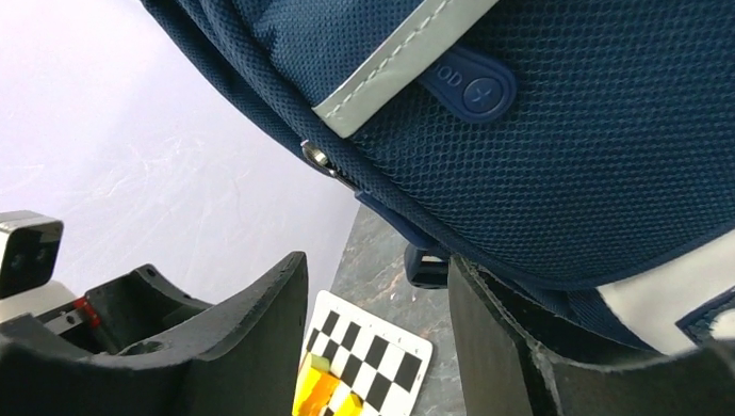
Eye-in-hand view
[INFO] the point at [281, 228] camera depth: 82 cm
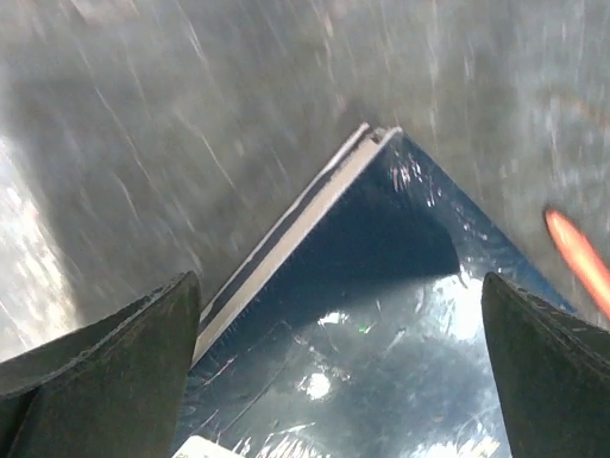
[INFO] the point at [236, 175] camera depth: 15 cm
